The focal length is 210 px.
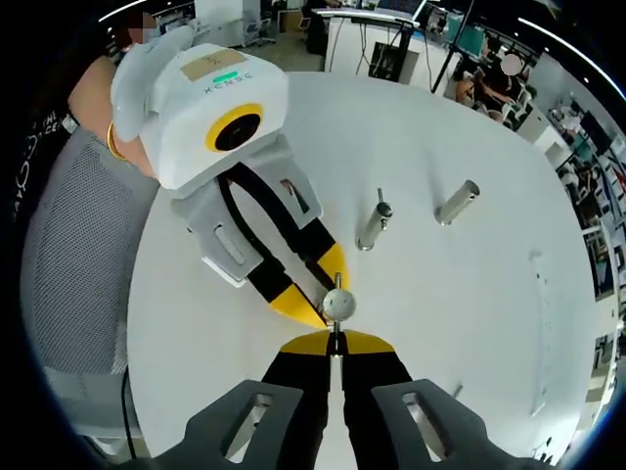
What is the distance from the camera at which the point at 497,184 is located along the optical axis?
0.27 meters

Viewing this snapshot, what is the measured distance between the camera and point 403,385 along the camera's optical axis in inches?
2.08

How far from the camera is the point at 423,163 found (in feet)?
0.85

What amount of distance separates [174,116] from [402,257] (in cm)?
20.7

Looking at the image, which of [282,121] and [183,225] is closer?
[282,121]

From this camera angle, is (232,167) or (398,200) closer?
(232,167)

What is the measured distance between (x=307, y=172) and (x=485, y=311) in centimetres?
26.9

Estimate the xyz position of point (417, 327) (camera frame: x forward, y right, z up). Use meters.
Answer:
(0.171, 0.086, -0.083)

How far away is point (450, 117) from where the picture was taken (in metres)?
0.34

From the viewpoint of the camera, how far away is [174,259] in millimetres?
176

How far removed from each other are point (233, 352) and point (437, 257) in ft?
0.73

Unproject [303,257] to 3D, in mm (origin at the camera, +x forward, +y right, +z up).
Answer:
(135, -15, -11)

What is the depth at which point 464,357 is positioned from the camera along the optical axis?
6.21 inches

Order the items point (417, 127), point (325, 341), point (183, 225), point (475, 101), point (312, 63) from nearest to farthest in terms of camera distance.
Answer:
point (325, 341) < point (183, 225) < point (417, 127) < point (475, 101) < point (312, 63)

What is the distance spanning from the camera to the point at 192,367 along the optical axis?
13.6 centimetres

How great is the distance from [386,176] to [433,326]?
0.18 meters

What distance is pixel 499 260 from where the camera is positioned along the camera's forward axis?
20.8 cm

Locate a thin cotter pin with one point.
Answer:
(335,338)
